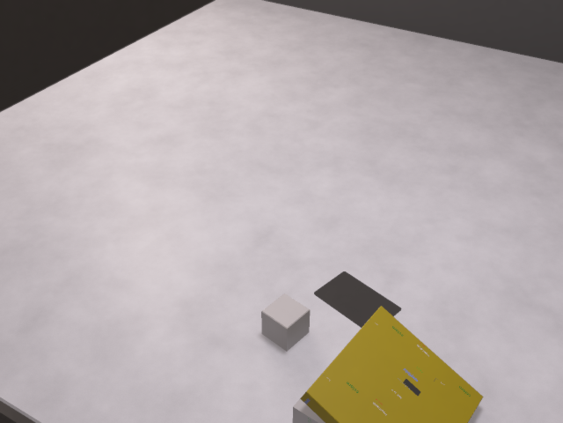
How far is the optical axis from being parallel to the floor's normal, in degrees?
53 degrees.
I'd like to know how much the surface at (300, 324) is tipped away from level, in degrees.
89 degrees.
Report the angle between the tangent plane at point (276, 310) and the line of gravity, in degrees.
90 degrees.
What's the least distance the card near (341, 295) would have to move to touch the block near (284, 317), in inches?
1.8 inches.
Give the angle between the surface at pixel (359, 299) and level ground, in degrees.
0 degrees.
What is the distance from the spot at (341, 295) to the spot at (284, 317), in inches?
3.9 inches.
